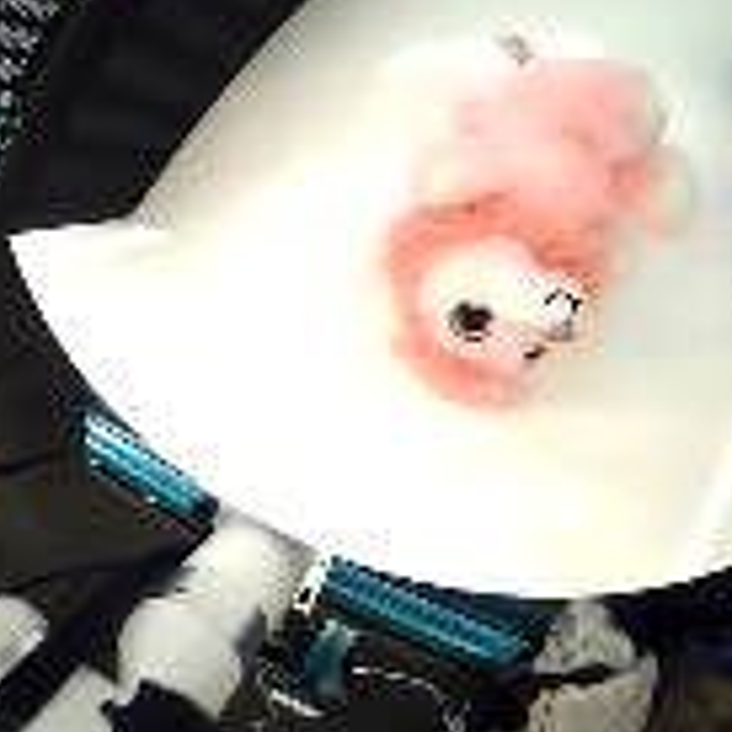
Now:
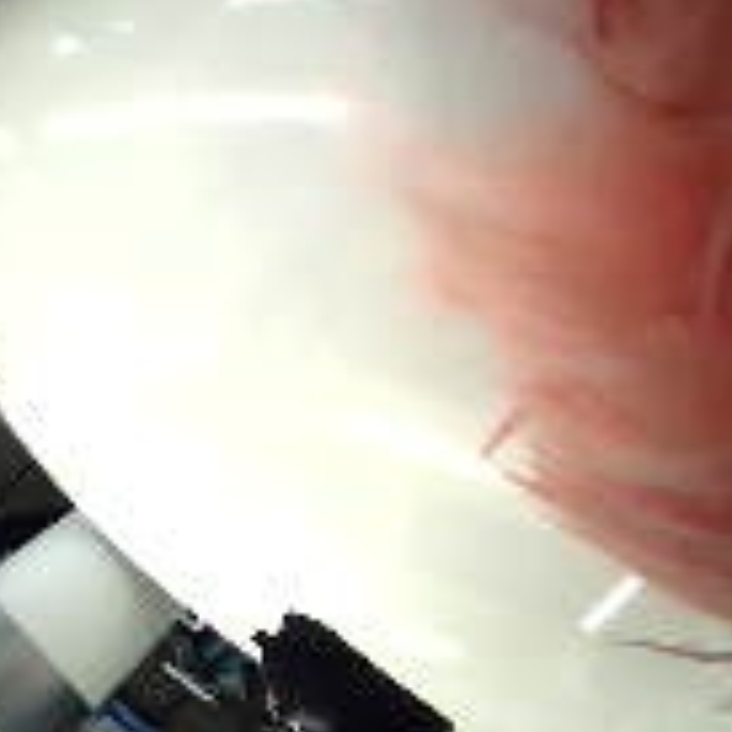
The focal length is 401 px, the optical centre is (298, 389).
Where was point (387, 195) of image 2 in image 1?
[381, 320]
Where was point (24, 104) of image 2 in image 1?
[201, 290]
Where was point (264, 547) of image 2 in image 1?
[361, 472]
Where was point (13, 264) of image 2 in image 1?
[200, 370]
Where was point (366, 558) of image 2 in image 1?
[406, 456]
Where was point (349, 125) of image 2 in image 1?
[365, 300]
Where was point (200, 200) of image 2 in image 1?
[315, 331]
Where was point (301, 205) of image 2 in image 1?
[354, 328]
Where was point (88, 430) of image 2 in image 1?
[256, 447]
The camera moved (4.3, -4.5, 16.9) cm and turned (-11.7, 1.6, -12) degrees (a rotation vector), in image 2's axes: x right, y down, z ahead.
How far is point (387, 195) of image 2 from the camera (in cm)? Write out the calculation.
Match in image 1: (381, 320)
Lens distortion: too large to triangulate
Depth by eye ≈ 7.4 cm
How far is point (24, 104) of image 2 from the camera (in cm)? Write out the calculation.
Match in image 1: (201, 290)
Lens distortion: too large to triangulate
Depth by eye ≈ 11.0 cm
